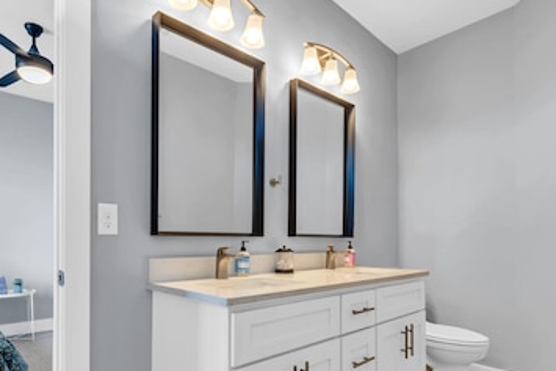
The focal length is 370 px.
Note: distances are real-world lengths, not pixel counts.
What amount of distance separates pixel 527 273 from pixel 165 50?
7.96 feet

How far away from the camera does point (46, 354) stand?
292 cm

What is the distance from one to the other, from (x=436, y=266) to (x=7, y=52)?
12.3 feet

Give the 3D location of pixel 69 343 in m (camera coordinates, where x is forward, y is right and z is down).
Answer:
(1.18, -0.73, 0.55)

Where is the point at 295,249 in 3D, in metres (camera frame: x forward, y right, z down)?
(2.14, 0.09, 0.39)

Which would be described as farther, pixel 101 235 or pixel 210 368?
pixel 101 235

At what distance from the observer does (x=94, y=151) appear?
135 centimetres

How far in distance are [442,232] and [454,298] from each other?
0.49m

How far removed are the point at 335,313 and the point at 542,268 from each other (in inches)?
61.8

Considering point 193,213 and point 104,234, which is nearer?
point 104,234

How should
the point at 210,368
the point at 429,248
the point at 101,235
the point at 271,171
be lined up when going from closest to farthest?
the point at 210,368
the point at 101,235
the point at 271,171
the point at 429,248

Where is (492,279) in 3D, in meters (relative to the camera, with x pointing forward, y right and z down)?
(2.58, 1.43, 0.66)

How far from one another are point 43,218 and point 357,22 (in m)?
3.51

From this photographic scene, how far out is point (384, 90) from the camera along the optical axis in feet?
10.2

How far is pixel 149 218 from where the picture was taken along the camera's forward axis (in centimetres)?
148

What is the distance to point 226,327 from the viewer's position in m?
1.09

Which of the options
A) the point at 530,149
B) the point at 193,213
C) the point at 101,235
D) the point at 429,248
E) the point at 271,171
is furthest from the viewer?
the point at 429,248

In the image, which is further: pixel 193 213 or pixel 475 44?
pixel 475 44

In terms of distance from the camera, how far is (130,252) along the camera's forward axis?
1403 millimetres

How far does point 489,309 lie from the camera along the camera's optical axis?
2558 millimetres

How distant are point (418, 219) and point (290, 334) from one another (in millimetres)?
2031

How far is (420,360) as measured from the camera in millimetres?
1992

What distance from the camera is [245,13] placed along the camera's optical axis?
1993mm
